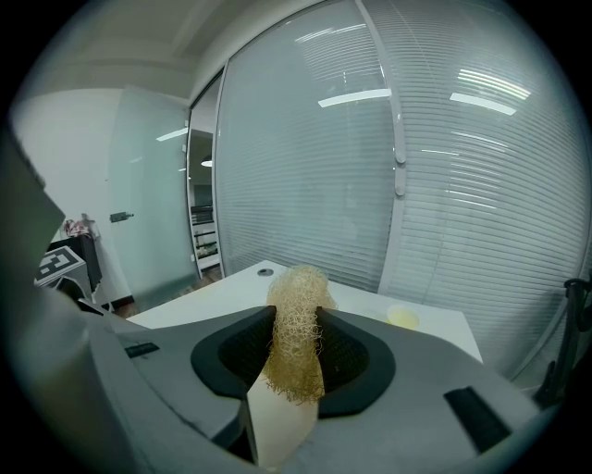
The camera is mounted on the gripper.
**Is the spot at pixel (245, 253) nearer to the camera than the spot at pixel (419, 171), or the other way round?**
the spot at pixel (419, 171)

**Does the spot at pixel (339, 145) lie beyond 70 centimetres of the camera?**
no

**What distance is the spot at pixel (286, 237) from the camera at (centimeters)? Spell it out.**
sixty-three centimetres

**Camera-to-spot at pixel (356, 237) range (centimeters)? Spell it out.**
forty-six centimetres

